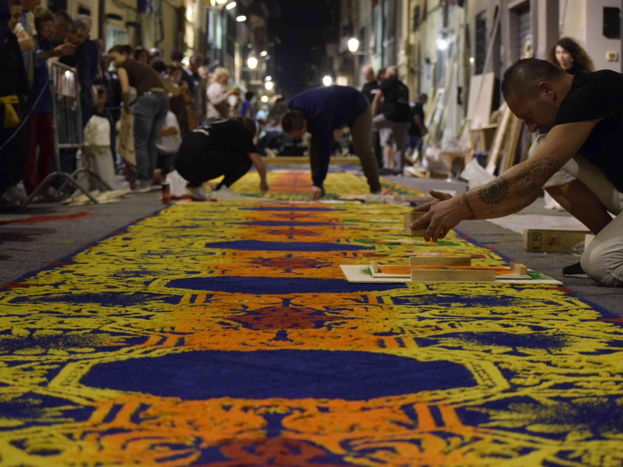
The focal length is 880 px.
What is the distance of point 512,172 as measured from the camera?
3248 millimetres

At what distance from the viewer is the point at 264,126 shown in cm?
2407

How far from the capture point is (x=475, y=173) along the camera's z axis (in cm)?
842

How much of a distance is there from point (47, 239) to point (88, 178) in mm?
3987

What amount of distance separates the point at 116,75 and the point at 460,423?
906 centimetres

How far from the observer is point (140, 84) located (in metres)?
9.54

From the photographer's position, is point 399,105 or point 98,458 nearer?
point 98,458

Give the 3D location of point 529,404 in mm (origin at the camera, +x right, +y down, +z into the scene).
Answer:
(454, 357, 1833)

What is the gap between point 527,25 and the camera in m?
11.7

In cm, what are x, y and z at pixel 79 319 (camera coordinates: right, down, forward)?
(-72, 27, 273)

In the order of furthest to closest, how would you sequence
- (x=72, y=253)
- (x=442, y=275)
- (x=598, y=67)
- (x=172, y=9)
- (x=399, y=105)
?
(x=172, y=9) → (x=399, y=105) → (x=598, y=67) → (x=72, y=253) → (x=442, y=275)

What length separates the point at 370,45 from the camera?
37142 millimetres

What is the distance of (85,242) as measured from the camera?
16.2ft

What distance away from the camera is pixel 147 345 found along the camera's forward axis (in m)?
2.36

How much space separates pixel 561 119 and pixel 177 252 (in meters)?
2.10

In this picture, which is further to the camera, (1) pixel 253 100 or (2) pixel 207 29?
(1) pixel 253 100

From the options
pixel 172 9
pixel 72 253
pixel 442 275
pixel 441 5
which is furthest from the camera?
pixel 172 9

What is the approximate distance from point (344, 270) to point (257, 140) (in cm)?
1921

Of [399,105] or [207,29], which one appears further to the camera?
[207,29]

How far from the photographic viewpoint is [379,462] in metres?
1.51

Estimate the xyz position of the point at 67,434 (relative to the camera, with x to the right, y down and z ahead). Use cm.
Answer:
(-45, 37, 164)

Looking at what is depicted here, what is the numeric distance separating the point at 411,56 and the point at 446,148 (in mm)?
11387

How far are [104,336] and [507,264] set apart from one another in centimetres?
225
